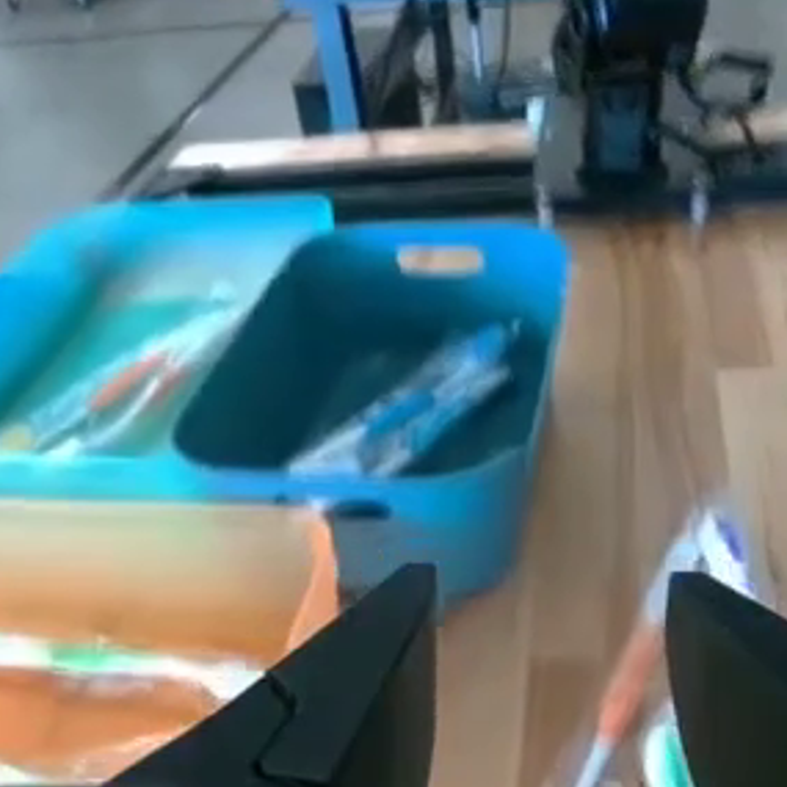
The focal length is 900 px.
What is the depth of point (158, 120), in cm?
363.6
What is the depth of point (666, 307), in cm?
53.7
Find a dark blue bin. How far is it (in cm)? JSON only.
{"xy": [385, 291], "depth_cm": 49.6}
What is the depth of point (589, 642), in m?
0.353
